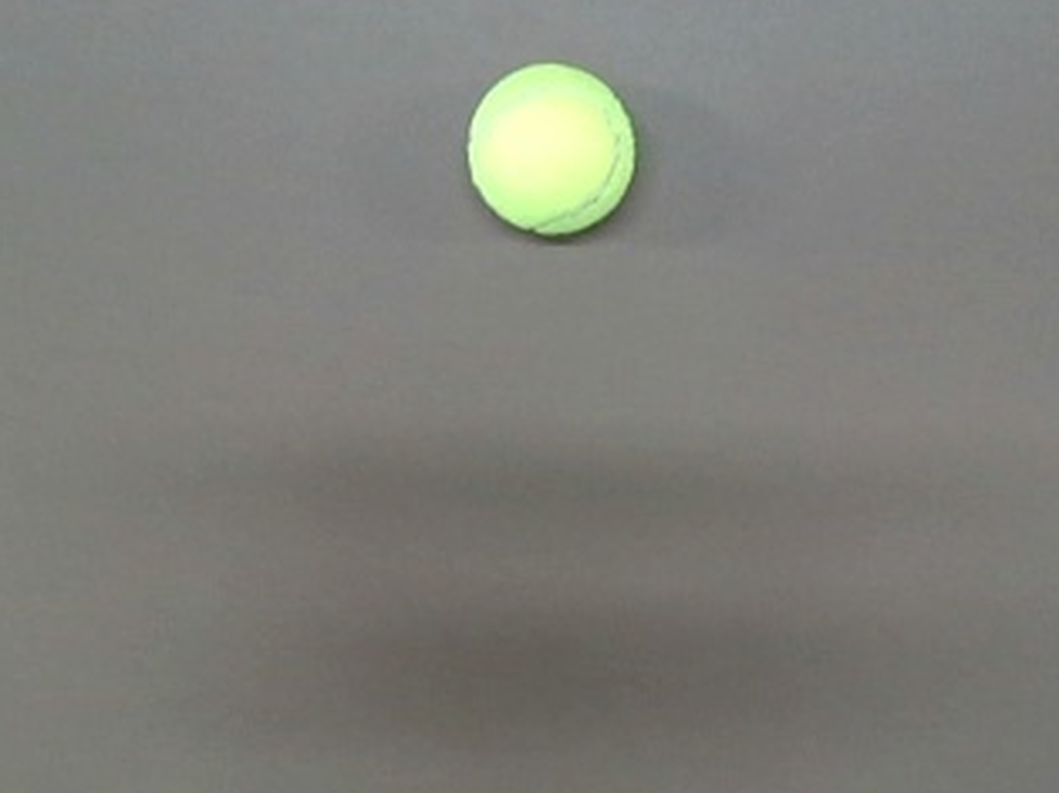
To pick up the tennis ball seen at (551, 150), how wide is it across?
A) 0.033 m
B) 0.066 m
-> B
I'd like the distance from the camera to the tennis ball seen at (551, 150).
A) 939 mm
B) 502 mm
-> B
